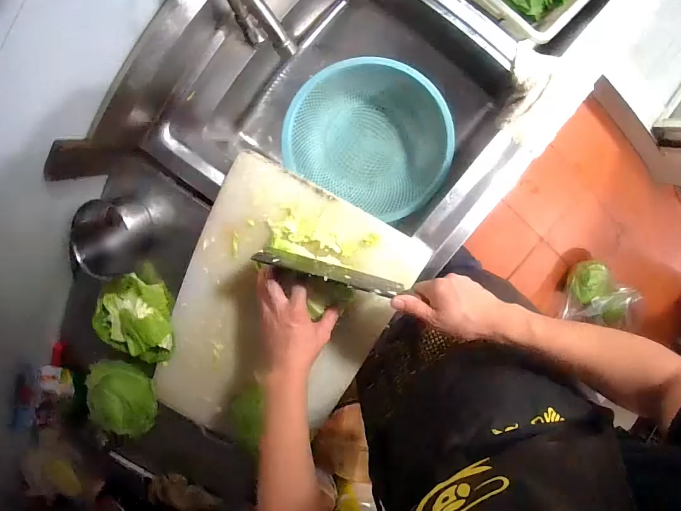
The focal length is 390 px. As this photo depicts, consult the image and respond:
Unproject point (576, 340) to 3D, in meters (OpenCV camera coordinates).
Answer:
(0.253, 0.089, 0.356)

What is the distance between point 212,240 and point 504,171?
1.543 ft

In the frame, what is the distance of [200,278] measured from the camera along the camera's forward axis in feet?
1.95

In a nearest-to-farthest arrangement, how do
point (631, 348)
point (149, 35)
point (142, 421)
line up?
point (631, 348) < point (149, 35) < point (142, 421)

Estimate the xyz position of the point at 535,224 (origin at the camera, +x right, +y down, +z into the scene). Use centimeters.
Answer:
(67.7, -11.9, 123.6)

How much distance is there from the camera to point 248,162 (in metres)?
0.56

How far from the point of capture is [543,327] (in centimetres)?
38.1

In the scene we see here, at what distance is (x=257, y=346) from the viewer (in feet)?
2.01

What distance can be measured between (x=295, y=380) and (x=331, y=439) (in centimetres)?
70.0

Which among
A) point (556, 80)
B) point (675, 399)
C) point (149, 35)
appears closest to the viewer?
point (675, 399)

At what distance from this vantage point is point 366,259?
592mm

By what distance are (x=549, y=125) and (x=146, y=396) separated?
2.656ft

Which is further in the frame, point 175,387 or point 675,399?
point 175,387

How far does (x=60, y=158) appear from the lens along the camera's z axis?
1.417ft

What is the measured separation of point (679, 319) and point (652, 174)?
2.292 feet

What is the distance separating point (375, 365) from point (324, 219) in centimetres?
28.4

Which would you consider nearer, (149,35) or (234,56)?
(149,35)

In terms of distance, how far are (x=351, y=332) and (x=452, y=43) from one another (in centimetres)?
58.6

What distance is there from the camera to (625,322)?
113.5cm

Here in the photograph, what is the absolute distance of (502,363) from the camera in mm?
424

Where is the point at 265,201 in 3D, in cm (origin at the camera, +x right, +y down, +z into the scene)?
(-11.4, -8.3, 57.8)

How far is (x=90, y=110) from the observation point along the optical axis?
1.376 feet

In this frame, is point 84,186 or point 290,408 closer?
point 290,408
